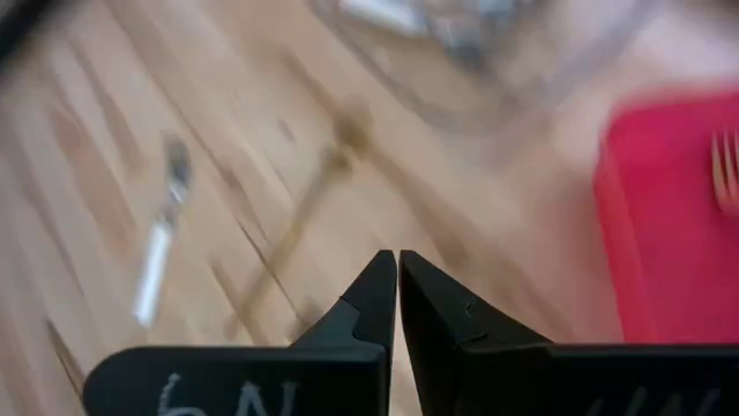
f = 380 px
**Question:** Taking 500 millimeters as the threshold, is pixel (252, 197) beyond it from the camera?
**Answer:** no

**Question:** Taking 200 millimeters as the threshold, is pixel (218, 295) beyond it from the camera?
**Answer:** yes

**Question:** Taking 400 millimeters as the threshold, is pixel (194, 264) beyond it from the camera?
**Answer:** no

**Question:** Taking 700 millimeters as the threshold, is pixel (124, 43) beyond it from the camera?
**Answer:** no

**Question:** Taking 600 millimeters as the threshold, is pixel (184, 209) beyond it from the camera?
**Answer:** no

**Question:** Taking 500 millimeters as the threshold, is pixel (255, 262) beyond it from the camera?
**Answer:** no

